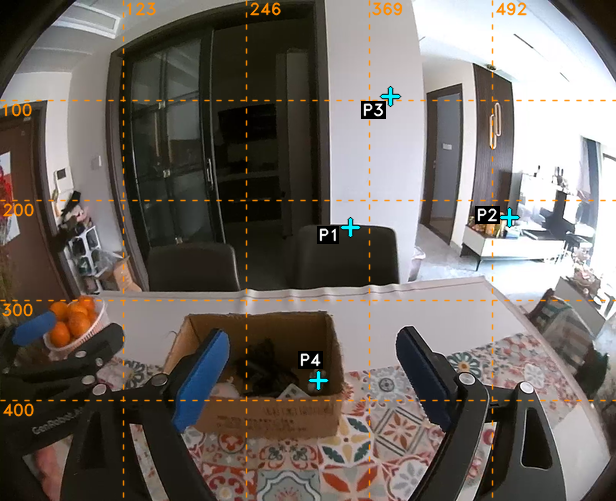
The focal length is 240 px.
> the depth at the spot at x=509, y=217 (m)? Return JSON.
{"value_m": 2.162}
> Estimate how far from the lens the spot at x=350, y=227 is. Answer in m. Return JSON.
{"value_m": 0.828}
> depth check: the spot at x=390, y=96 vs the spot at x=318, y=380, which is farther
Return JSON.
{"value": "spot at x=390, y=96"}
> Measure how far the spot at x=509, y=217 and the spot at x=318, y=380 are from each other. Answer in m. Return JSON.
{"value_m": 3.161}
